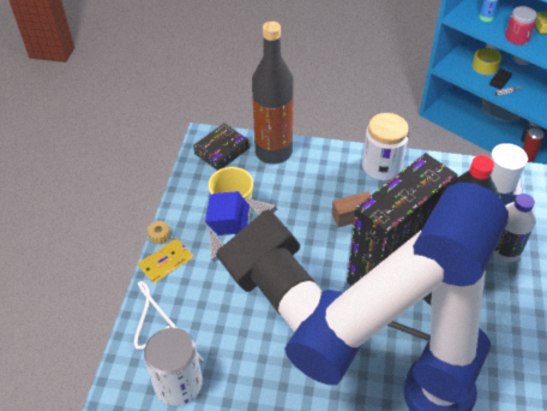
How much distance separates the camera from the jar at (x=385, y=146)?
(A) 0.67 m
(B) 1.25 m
B
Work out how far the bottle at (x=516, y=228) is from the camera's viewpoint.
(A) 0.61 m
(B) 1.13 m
B
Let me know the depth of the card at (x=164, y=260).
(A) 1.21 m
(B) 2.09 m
A
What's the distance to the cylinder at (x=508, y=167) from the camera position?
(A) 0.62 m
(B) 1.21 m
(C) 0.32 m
B
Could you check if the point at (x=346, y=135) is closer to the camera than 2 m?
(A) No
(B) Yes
A
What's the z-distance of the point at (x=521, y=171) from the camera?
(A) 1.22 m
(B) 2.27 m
A
